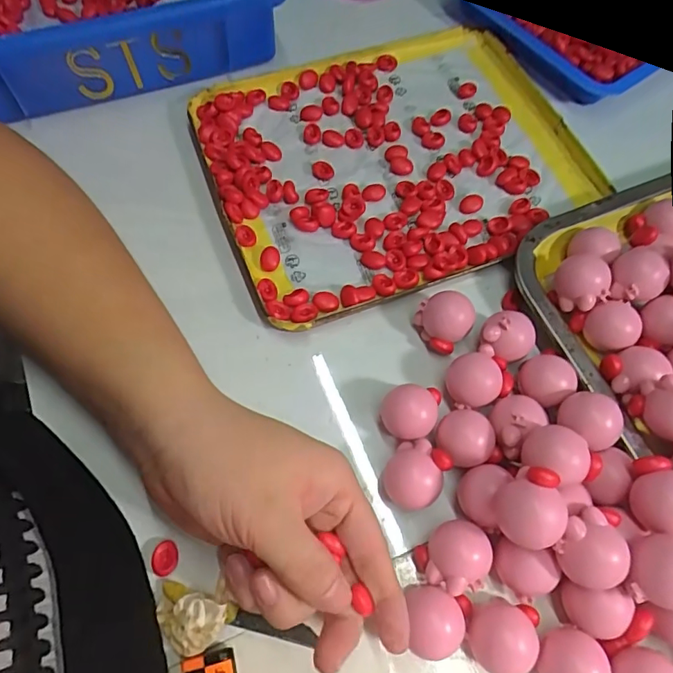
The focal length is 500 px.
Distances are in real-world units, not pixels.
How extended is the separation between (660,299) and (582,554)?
155mm

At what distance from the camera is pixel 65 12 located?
0.41 metres

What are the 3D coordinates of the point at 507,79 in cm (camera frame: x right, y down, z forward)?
(12.8, -19.3, 37.5)

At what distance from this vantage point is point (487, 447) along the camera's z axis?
9.91 inches

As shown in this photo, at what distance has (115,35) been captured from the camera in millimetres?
321

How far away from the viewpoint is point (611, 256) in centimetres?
29.2

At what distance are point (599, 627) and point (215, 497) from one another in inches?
7.15

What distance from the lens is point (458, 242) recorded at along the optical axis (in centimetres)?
31.5

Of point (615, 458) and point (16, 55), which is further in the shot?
point (16, 55)

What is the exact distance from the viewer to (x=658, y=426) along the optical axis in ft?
0.82

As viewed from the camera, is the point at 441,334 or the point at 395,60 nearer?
the point at 441,334

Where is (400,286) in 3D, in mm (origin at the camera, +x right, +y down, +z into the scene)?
(39, -30, 306)

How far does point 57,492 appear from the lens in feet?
0.89

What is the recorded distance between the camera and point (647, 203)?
0.32m

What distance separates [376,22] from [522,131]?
20.1 centimetres

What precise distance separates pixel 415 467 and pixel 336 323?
0.10 metres

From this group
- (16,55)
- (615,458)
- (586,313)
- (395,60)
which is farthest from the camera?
(395,60)

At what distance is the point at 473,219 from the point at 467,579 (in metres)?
0.22

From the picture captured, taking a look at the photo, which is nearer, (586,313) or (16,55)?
(586,313)

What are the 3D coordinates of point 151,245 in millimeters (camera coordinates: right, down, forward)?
(-124, -61, 335)

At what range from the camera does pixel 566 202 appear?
1.126 feet

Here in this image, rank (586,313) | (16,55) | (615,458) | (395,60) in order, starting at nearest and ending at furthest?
(615,458) → (586,313) → (16,55) → (395,60)

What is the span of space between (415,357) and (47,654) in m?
0.22
